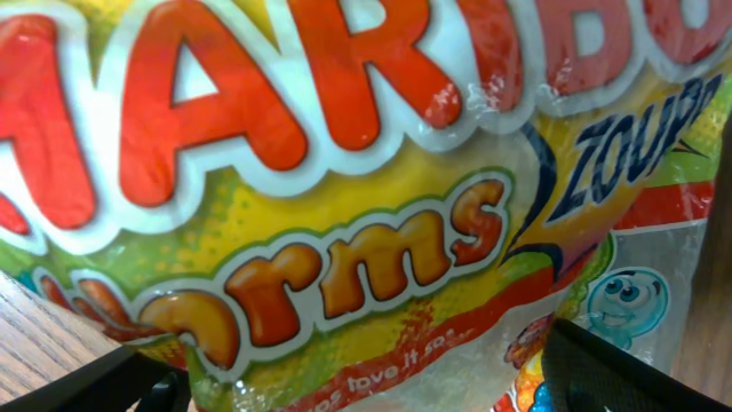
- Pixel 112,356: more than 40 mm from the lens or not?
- yes
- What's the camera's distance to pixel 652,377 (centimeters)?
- 6.4 cm
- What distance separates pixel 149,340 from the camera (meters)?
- 0.060 m
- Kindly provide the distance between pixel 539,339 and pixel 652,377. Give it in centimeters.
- 2.3 cm
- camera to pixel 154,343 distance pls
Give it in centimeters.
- 6.0 cm
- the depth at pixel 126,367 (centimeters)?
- 6.9 cm
